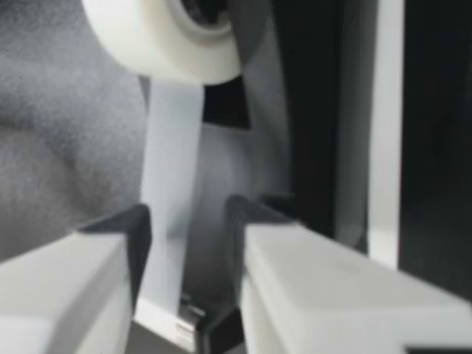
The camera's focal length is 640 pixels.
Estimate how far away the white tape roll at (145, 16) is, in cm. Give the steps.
Real size: about 3.3 cm
Edges: (91, 26), (231, 26)
Apparent size = 231 - 91 = 140 px
Depth = focal length * real size / apparent size = 640 * 3.3 / 140 = 15.1 cm
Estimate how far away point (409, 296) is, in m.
0.069
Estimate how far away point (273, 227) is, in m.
0.100
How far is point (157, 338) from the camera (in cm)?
30.3
